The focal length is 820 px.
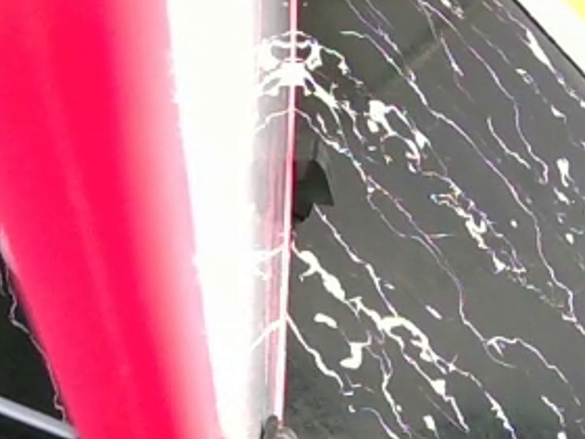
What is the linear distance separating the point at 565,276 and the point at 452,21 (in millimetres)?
166

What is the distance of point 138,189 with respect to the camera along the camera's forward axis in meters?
0.045

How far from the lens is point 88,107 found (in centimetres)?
4.2

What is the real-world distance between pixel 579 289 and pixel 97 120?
0.462 meters

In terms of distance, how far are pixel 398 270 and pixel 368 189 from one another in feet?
0.141

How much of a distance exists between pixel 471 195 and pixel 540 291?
6.4cm

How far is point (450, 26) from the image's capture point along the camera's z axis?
50.5cm

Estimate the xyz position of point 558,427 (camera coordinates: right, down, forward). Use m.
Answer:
(0.134, 0.105, 0.409)

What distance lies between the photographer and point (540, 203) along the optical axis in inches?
18.95

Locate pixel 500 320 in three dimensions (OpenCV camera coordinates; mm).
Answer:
(105, 52, 418)

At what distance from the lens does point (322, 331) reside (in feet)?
1.146

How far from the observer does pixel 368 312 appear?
36.9cm

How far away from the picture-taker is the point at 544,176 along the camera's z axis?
1.626ft

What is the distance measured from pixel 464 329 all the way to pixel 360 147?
0.339 ft

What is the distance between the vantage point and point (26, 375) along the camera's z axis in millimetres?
268

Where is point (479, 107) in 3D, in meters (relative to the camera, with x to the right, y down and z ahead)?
(0.107, -0.063, 0.486)

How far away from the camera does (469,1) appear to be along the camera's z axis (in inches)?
20.84

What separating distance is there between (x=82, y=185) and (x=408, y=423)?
330 millimetres
